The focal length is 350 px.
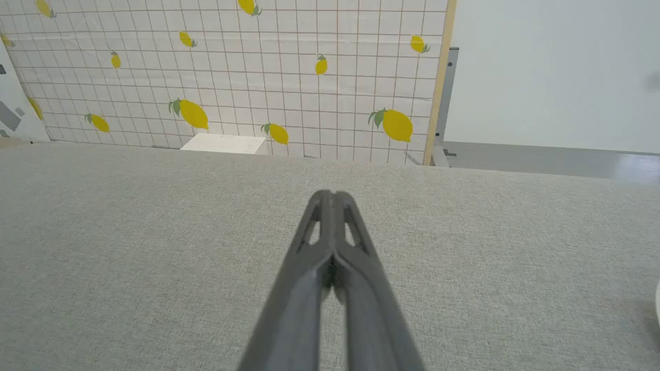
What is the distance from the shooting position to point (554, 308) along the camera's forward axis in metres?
0.254

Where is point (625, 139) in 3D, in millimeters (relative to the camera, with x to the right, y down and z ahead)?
(879, -137, 1020)

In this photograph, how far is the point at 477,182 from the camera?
16.14 inches

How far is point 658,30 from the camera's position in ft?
2.791

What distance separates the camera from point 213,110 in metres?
0.993

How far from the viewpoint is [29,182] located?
414 millimetres

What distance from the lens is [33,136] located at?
115.9 centimetres

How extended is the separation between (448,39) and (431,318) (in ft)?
2.378

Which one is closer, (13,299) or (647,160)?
(13,299)

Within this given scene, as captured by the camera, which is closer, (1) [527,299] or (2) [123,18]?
(1) [527,299]

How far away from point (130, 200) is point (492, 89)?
98.2cm

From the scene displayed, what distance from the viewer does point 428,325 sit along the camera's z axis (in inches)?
9.54

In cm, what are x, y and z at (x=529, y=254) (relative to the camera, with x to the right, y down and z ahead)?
(17.1, 5.9, 30.1)

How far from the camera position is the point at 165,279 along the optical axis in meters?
0.275

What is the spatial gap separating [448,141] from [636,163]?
1.817ft

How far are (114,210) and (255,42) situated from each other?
64.7 centimetres

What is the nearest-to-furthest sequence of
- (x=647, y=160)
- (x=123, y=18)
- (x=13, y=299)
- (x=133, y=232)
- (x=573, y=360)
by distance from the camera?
1. (x=573, y=360)
2. (x=13, y=299)
3. (x=133, y=232)
4. (x=123, y=18)
5. (x=647, y=160)

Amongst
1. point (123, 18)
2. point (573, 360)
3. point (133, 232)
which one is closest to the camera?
point (573, 360)

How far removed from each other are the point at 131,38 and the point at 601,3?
1.229 meters

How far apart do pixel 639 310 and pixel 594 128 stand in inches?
38.58

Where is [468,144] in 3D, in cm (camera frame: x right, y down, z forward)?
(44.7, -13.3, 112.0)

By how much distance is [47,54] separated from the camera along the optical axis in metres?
0.974

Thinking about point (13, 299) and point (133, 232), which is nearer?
point (13, 299)
